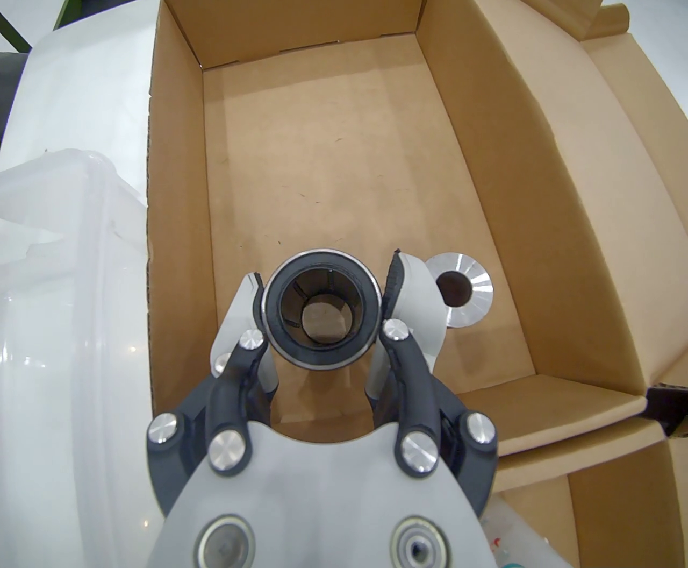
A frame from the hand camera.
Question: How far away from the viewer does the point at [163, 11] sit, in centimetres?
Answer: 16.8 centimetres

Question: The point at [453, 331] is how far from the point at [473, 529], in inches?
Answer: 5.3 inches

